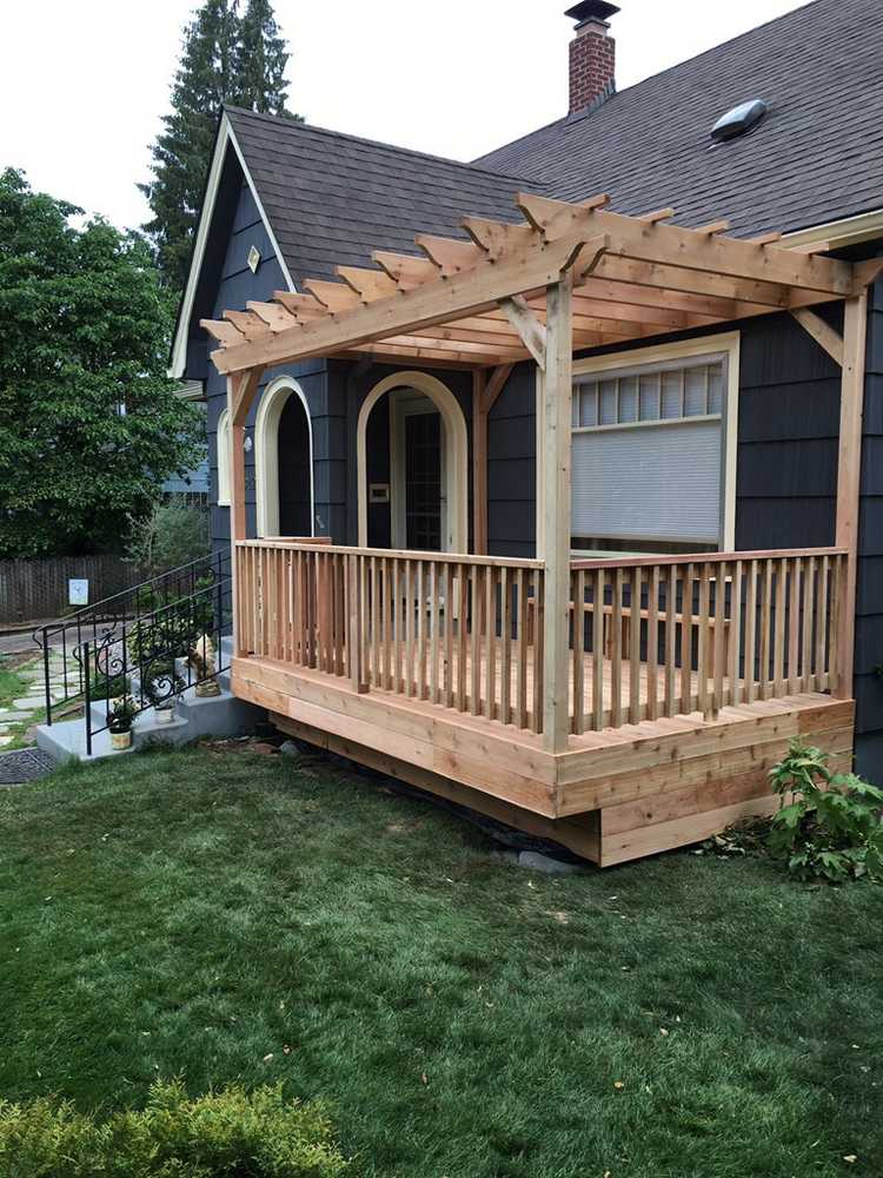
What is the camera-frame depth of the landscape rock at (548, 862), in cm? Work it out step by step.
Edge pixels: (517, 856), (580, 872)
Physical size across the view ~ 33.1 cm
Size in pixels = sqrt((580 - 517)**2 + (872 - 856)**2) = 65 px
Focal length ~ 950 px
Distance = focal length * physical size / size in pixels = 950 * 33.1 / 65 = 483.8 cm
